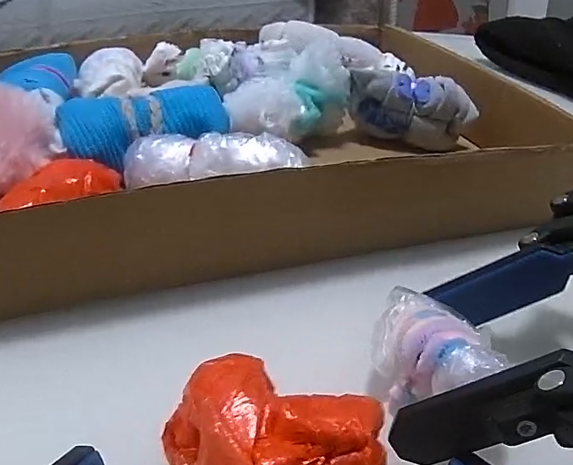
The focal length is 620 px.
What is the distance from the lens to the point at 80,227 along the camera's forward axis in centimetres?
20.6

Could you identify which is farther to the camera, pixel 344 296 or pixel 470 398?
pixel 344 296

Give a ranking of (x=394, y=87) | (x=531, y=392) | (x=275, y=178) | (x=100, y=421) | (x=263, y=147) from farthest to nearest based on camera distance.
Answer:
(x=394, y=87), (x=263, y=147), (x=275, y=178), (x=100, y=421), (x=531, y=392)

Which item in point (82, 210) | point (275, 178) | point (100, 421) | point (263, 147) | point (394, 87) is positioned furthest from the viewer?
point (394, 87)

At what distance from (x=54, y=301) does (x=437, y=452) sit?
0.146m

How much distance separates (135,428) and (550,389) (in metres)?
0.118

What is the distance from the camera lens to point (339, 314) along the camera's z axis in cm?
23.1

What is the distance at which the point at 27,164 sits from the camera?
0.243 meters

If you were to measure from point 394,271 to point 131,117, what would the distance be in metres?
0.133

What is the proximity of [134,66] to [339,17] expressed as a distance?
1.097 metres

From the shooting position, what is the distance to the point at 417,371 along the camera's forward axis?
16.5 cm

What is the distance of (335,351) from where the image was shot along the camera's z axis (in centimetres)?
21.3

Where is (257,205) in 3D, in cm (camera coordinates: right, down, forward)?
(-1.1, -1.0, 23.0)

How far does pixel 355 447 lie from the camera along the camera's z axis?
5.62 inches

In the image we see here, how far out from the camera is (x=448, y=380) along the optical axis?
0.508 ft

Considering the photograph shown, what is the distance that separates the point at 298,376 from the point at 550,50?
460mm

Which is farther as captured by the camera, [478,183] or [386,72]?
[386,72]

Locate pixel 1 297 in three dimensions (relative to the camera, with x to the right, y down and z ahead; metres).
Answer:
(-0.103, 0.021, 0.209)

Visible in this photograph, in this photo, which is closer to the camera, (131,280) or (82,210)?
(82,210)

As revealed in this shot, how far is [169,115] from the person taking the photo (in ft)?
0.923

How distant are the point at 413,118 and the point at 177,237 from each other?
177 mm

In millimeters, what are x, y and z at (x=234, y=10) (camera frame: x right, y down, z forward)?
(-108, -475, 1267)

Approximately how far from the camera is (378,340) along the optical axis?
0.186m
